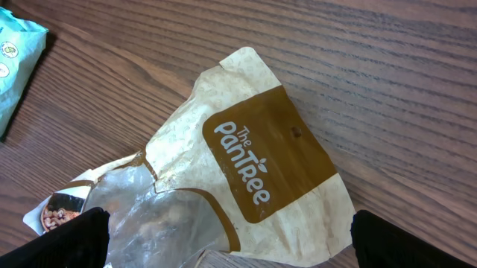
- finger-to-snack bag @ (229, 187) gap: 0.043 m
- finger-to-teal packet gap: 0.234 m
